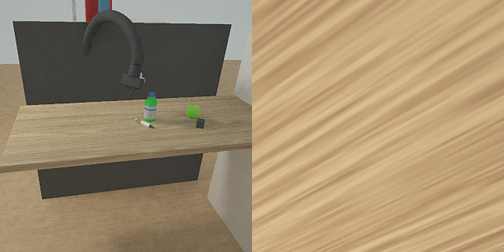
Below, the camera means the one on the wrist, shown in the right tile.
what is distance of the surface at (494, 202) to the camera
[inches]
about 10.2 in
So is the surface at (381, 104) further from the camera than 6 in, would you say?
yes
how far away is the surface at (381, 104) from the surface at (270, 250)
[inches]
about 4.0 in
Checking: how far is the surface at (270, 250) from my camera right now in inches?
about 11.3 in
